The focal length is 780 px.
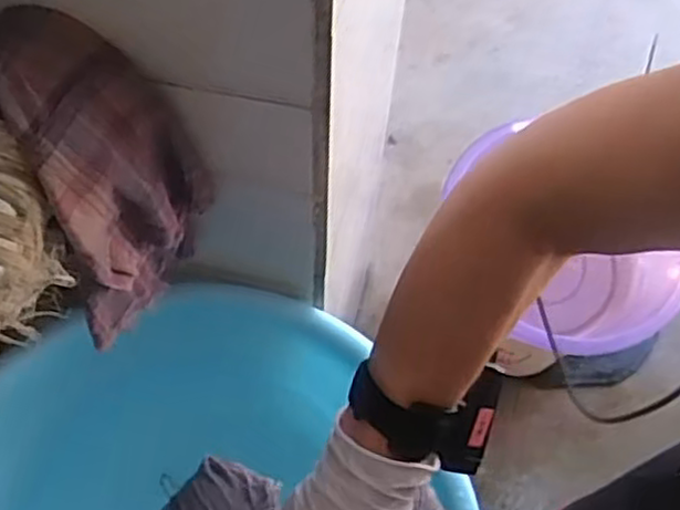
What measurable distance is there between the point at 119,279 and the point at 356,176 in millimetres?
983

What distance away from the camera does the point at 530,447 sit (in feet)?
4.228

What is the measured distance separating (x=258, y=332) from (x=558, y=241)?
1.142 ft

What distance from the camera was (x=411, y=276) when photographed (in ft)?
1.318

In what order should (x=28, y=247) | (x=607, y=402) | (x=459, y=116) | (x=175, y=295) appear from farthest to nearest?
(x=459, y=116)
(x=607, y=402)
(x=175, y=295)
(x=28, y=247)

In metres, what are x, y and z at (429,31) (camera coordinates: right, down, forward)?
(0.182, -0.458, 1.611)

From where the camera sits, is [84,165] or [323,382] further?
[323,382]

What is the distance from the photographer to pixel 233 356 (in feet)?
2.254

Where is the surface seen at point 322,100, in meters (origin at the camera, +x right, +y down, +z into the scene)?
(-0.010, -0.084, 0.424)

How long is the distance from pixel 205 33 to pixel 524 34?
133.3cm

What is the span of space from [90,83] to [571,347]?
762mm

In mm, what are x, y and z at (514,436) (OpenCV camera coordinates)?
(282, 295, 1298)

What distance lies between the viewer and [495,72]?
1606 mm

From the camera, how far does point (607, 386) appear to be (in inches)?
51.81

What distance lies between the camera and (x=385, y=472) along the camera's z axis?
0.443 m

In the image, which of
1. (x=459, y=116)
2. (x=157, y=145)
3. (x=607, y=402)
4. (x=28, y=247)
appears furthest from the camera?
(x=459, y=116)

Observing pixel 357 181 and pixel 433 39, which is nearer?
pixel 357 181

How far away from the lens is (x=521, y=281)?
389 millimetres

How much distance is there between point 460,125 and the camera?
5.064 feet

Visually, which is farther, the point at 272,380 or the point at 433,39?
the point at 433,39

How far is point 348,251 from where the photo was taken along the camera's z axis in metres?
1.426

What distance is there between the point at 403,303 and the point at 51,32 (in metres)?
0.229

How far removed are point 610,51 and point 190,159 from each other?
4.584 feet
